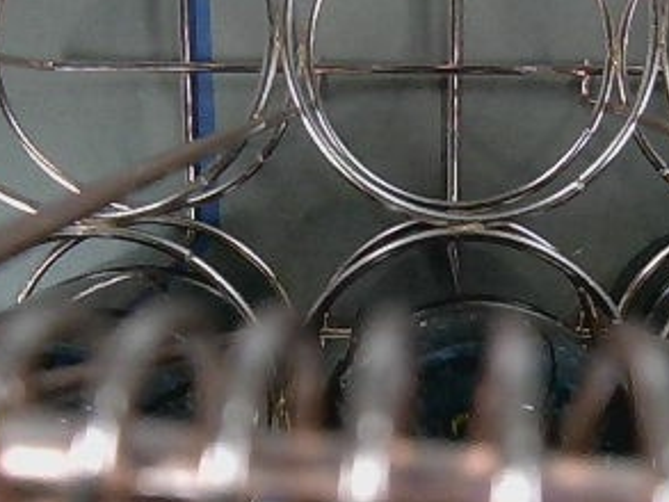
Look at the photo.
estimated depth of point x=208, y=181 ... 0.358 m
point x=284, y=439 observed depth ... 0.119 m
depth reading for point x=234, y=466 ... 0.118 m
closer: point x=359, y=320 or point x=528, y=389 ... point x=528, y=389
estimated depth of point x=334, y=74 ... 0.357 m
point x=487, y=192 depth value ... 0.357 m
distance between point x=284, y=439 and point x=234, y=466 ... 0.006 m
